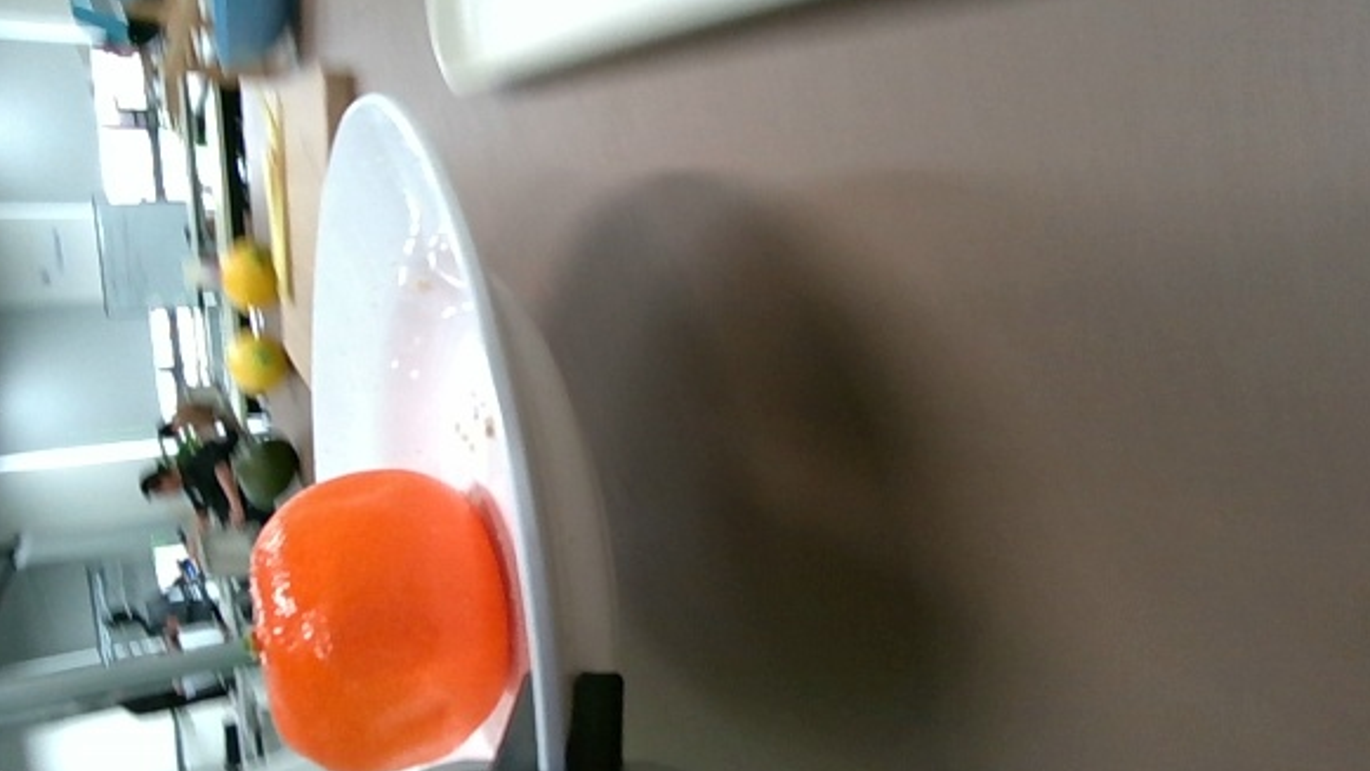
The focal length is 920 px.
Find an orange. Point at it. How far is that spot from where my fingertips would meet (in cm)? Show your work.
Where the fingertips would meet: pixel (575, 729), depth ~ 16.4 cm
Orange: pixel (380, 592), depth ~ 18.8 cm
Ahead = object depth - fingertip depth = 18.8 - 16.4 = 2.4 cm
Right of the fingertips ~ -4.2 cm
Down from the fingertips ~ -1.9 cm
Distance = sqrt(ahead**2 + right**2 + down**2) = sqrt(2.4**2 + (-4.2)**2 + (-1.9)**2) = 5.2 cm
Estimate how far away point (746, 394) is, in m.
0.20
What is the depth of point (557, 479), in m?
0.14
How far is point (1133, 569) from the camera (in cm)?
12.1
